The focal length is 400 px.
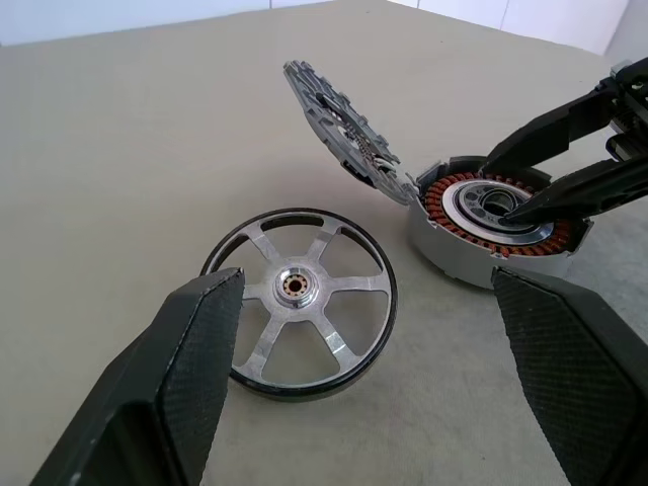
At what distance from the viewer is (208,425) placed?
0.075 meters

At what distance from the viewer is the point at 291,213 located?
18.7 centimetres

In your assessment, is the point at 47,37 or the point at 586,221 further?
the point at 47,37

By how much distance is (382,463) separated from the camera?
0.472 ft

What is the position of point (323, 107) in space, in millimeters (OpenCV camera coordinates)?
(0, -68, 198)

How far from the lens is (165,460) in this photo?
0.061 meters

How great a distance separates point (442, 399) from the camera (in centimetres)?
16.4

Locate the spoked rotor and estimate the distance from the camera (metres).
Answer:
[299, 305], 0.160 metres

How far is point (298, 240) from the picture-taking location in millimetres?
217

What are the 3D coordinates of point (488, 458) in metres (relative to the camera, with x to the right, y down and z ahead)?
(0.061, 0.080, 0.147)

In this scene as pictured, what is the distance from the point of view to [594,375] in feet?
0.210

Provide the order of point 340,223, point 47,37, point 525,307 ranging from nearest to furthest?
point 525,307, point 340,223, point 47,37

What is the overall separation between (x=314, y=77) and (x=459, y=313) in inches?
5.47

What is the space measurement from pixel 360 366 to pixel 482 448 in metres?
0.055

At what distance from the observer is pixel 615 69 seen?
0.196m

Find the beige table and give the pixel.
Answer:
(123, 122)

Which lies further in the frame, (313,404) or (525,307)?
(313,404)

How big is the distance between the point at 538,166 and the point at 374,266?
0.167 metres

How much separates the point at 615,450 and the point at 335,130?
0.148m
